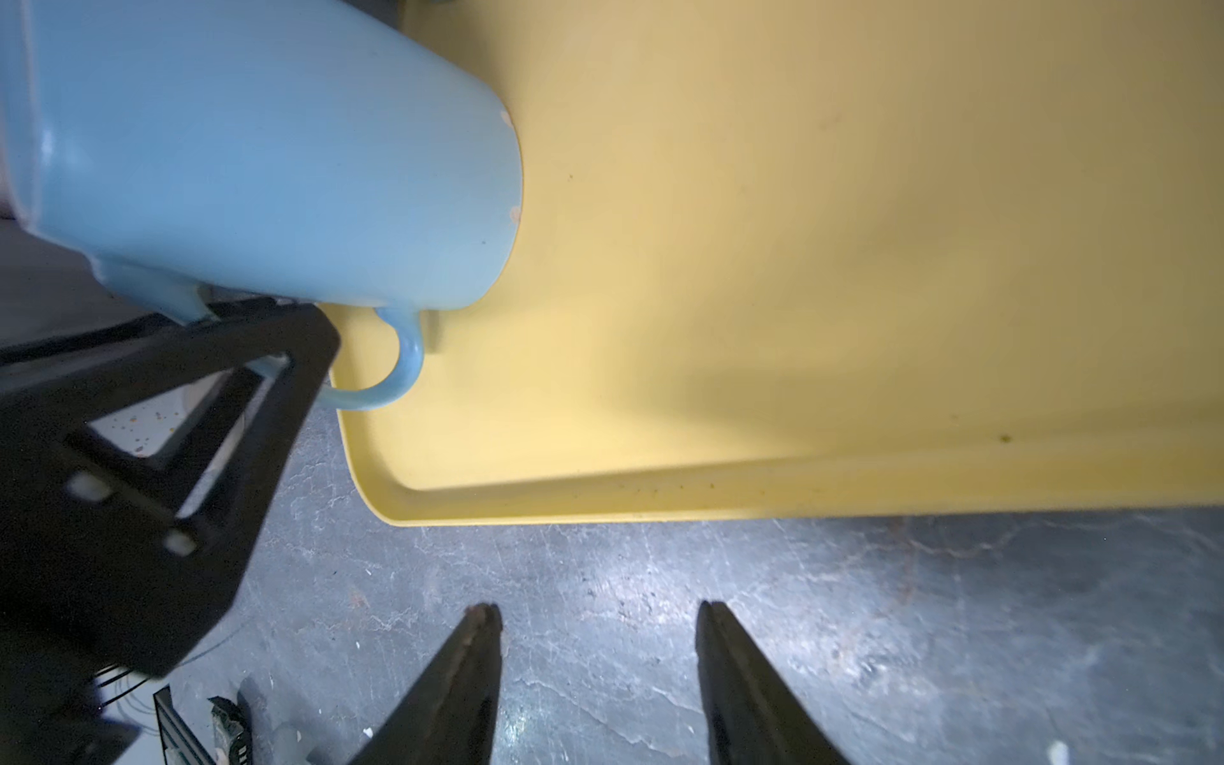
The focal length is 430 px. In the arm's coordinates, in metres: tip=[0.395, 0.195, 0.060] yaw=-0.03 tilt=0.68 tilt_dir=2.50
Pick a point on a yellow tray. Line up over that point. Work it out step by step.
Yellow tray: at (860, 285)
Where the gripper would land: (678, 536)
Offset right in the image ≈ 0.046 m
Offset up in the image ≈ 0.070 m
Image right, in the arm's axes = (cos(yaw), sin(yaw)) = (cos(-0.03), sin(-0.03)) = (1.000, -0.030)
Image up, in the arm's axes = (-sin(yaw), cos(yaw)) = (0.030, 1.000)
Move = offset right * image right + offset up * image up = 0.046 * (1.000, -0.030) + 0.070 * (0.030, 1.000) = (0.048, 0.069) m
Target = tip + move = (0.395, 0.195) + (0.048, 0.069) = (0.443, 0.264) m
Distance to move = sqrt(0.048^2 + 0.069^2) = 0.084 m
Lined up before the move (within 0.02 m)? 0.084 >= 0.02, so no
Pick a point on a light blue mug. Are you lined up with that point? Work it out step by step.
Light blue mug: at (240, 145)
Where the gripper would land: (678, 536)
Offset right in the image ≈ -0.072 m
Offset up in the image ≈ 0.100 m
Image right, in the arm's axes = (cos(yaw), sin(yaw)) = (cos(-0.03), sin(-0.03)) = (1.000, -0.030)
Image up, in the arm's axes = (-sin(yaw), cos(yaw)) = (0.030, 1.000)
Move = offset right * image right + offset up * image up = -0.072 * (1.000, -0.030) + 0.100 * (0.030, 1.000) = (-0.069, 0.102) m
Target = tip + move = (0.395, 0.195) + (-0.069, 0.102) = (0.326, 0.297) m
Distance to move = sqrt((-0.069)^2 + 0.102^2) = 0.123 m
Lined up (within 0.02 m)? 0.123 >= 0.02, so no
